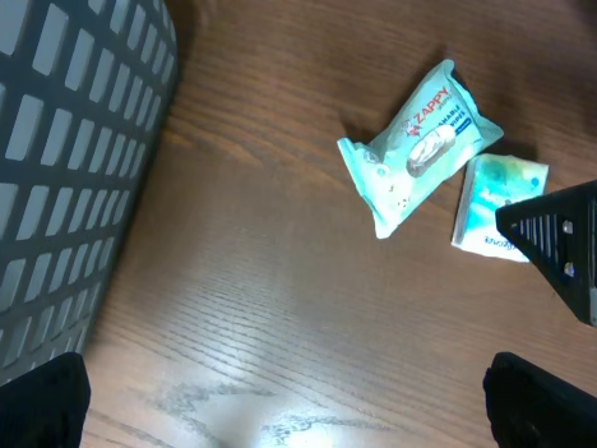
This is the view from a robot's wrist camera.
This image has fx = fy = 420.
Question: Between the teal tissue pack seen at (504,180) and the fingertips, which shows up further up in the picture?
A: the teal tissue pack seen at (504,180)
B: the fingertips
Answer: A: the teal tissue pack seen at (504,180)

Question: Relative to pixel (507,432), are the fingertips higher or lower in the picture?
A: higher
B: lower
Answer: A: higher

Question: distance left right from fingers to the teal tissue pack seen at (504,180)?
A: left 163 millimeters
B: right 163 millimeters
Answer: B: right 163 millimeters

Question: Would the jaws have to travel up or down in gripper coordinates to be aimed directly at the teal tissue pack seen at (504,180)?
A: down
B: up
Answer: A: down

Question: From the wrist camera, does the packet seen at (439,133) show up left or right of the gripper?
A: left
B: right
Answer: B: right

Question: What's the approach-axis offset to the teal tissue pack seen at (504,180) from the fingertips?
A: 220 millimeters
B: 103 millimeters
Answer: A: 220 millimeters

